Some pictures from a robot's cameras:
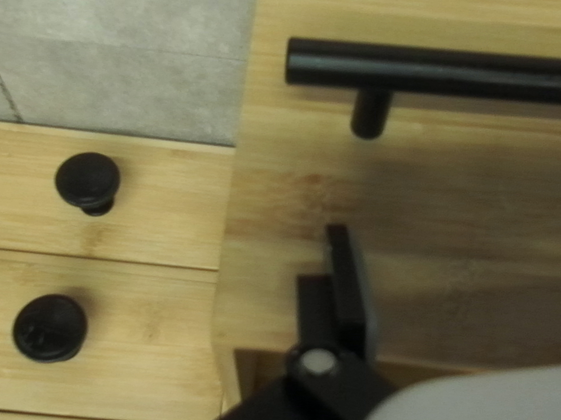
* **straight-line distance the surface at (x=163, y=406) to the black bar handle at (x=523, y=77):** 202 millimetres
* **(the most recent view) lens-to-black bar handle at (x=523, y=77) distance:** 162 millimetres
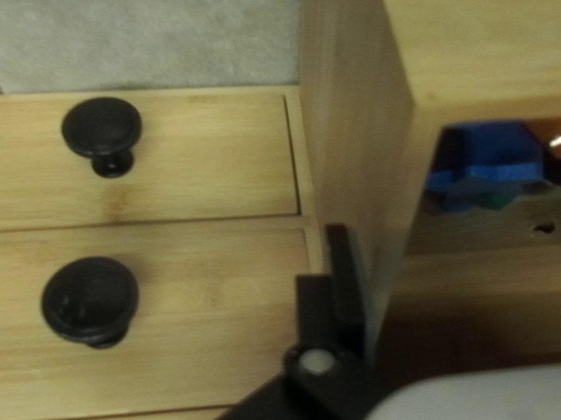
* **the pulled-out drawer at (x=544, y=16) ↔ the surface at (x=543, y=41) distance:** 7 millimetres
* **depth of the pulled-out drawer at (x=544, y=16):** 110 millimetres
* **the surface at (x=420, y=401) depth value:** 79 millimetres
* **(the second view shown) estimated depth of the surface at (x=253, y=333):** 221 millimetres
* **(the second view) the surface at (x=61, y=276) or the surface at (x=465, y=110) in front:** the surface at (x=465, y=110)
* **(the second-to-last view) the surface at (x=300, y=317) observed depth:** 127 millimetres
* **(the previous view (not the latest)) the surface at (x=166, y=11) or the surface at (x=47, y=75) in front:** the surface at (x=166, y=11)
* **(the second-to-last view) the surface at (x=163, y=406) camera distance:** 271 millimetres
